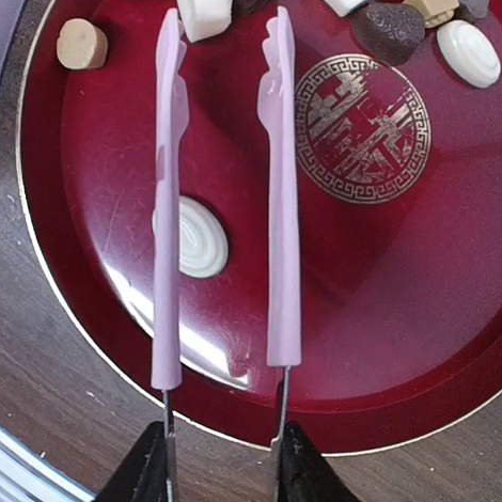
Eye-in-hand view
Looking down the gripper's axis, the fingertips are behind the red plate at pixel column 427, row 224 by 81 millimeters.
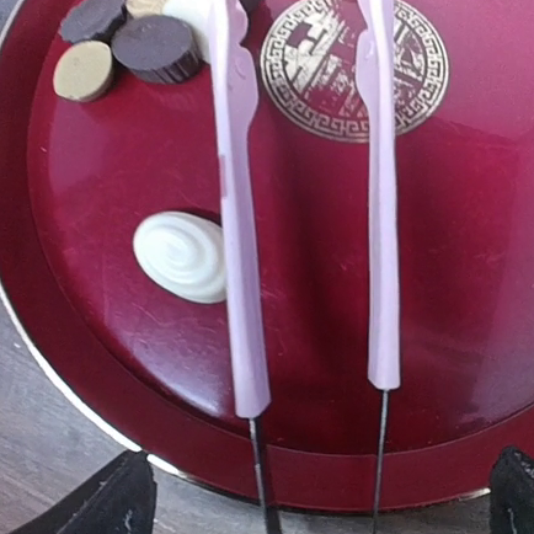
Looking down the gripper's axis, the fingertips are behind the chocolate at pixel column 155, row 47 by 85 millimeters.
